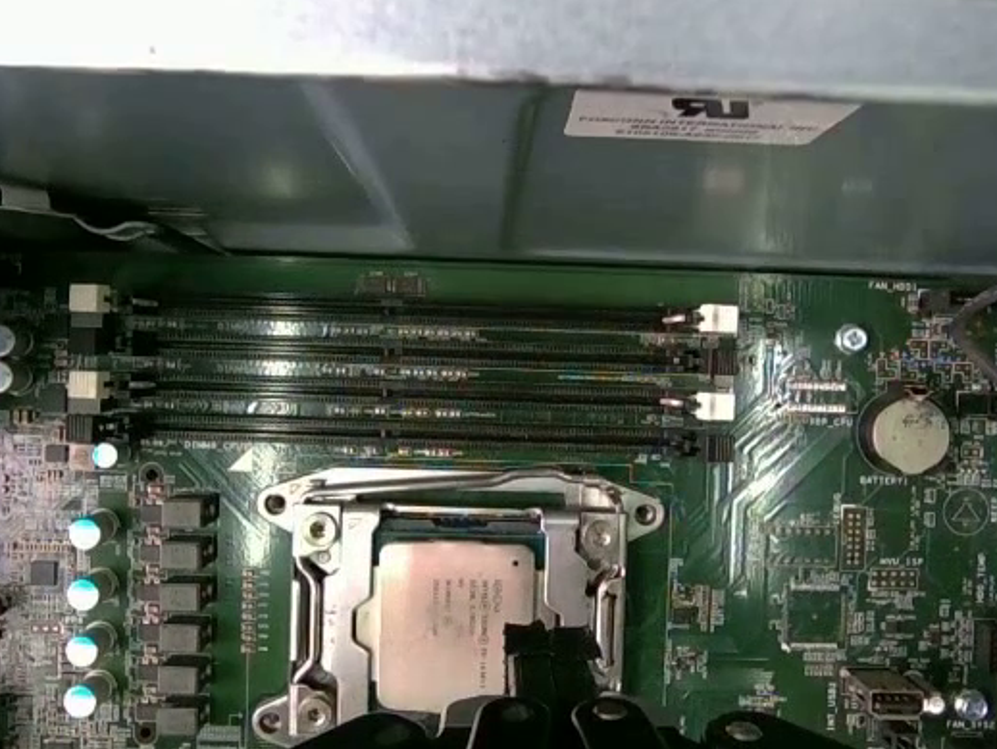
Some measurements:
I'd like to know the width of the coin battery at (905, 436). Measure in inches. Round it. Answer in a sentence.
My estimate is 1 inch.
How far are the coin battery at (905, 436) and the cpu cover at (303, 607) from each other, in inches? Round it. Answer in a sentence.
My estimate is 6 inches.
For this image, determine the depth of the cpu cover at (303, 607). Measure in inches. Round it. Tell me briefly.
7 inches or so.
